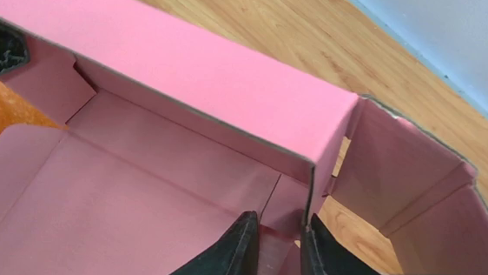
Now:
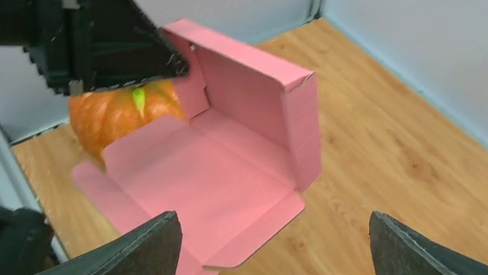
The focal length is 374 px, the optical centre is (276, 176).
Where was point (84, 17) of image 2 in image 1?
moved
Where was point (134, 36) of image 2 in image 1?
moved
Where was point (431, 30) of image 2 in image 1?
out of view
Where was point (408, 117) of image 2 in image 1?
[342, 33]
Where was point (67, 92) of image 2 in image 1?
moved
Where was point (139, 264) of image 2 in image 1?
on the gripper
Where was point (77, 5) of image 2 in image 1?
moved
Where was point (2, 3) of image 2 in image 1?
moved
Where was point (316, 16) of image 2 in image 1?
out of view
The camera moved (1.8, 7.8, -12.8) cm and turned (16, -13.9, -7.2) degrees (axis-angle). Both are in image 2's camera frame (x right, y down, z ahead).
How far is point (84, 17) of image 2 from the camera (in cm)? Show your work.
Match in image 1: it moved, so can't triangulate
Depth ≈ 19.8 cm
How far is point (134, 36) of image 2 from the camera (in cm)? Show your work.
Match in image 1: it moved, so can't triangulate
Depth ≈ 23.7 cm
